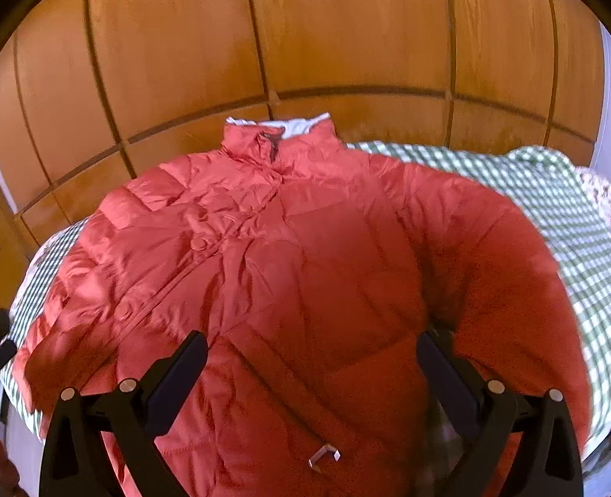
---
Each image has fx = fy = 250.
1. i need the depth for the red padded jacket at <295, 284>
19.9 centimetres
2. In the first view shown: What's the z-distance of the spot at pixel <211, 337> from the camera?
17.6 centimetres
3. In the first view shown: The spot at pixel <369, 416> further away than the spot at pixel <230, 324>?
no
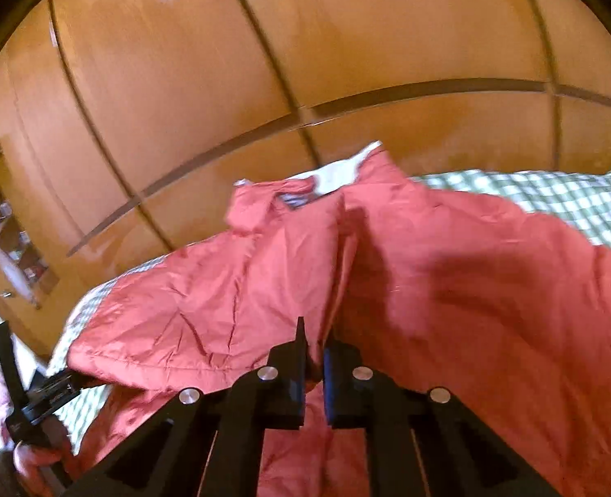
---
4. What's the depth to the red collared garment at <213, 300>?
21.4 centimetres
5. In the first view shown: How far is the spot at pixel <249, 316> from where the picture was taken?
18.5 centimetres
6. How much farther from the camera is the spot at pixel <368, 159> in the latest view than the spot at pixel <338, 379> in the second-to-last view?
9.8 centimetres
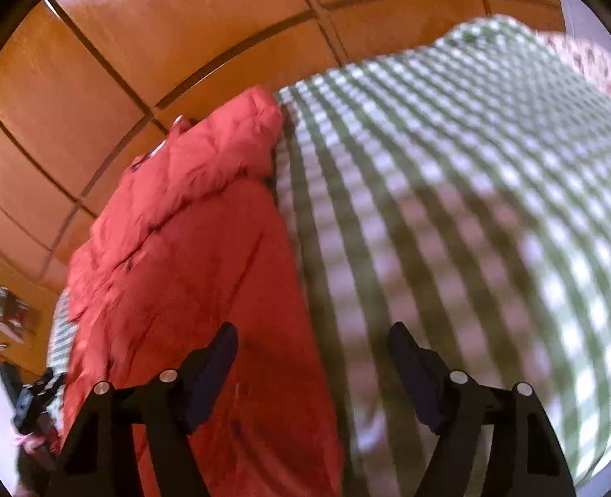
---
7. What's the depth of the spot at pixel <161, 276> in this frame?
19.3 centimetres
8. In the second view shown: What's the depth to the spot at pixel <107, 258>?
56.1 centimetres
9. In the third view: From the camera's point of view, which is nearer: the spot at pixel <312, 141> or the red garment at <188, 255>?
the red garment at <188, 255>
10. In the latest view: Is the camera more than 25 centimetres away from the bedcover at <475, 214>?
no
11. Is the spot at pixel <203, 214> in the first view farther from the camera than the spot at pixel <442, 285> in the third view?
yes
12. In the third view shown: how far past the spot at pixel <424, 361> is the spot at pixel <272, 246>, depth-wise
8.2 centimetres
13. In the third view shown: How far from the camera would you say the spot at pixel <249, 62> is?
38.7 centimetres
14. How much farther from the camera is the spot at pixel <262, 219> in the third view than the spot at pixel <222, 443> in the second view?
13.0 centimetres
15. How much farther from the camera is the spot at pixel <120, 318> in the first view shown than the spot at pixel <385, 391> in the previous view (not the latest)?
8.9 centimetres
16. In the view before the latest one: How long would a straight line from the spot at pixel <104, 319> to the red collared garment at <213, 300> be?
18.4 centimetres
